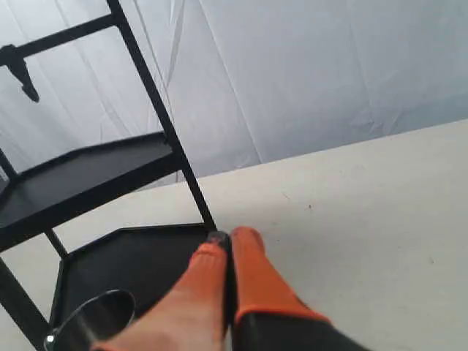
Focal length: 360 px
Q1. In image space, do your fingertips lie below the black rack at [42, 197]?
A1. yep

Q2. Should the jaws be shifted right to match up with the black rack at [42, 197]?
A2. nope

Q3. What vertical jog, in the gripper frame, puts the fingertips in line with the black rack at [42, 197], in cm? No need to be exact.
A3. 11 down

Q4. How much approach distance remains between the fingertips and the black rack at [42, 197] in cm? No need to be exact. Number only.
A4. 27

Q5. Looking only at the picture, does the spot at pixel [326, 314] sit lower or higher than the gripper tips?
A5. lower

